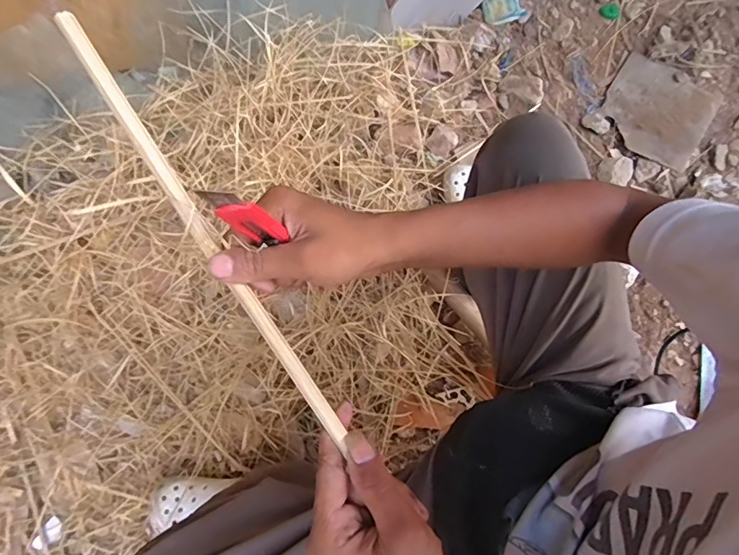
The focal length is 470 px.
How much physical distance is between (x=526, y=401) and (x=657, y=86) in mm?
836

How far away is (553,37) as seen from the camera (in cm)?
99.1

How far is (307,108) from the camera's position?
35.85 inches

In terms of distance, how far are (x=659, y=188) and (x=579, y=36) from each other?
1.239 feet

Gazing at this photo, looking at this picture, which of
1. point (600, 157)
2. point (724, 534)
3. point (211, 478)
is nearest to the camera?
point (724, 534)

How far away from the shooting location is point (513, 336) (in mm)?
526

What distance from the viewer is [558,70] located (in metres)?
0.977

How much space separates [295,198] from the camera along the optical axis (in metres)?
0.310

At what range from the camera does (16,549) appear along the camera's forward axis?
84.0 cm

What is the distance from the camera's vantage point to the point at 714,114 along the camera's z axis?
36.34 inches

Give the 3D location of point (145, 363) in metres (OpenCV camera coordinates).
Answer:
(-0.400, 0.154, 0.874)

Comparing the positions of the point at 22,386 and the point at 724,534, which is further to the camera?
the point at 22,386

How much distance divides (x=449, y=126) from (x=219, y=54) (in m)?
0.465

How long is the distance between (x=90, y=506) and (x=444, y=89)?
103.3cm

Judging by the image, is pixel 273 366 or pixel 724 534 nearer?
pixel 724 534

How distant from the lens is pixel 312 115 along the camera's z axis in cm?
91.4

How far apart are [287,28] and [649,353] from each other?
0.915 meters

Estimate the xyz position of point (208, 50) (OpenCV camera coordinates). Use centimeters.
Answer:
(-30.5, -43.5, 92.2)

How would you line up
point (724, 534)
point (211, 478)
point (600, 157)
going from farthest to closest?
point (600, 157) > point (211, 478) > point (724, 534)

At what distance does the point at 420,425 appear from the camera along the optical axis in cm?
84.9

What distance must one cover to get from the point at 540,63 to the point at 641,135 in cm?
26.0

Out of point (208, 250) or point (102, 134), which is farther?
point (102, 134)

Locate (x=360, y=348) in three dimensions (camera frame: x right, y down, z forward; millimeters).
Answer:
(-14, 130, 855)
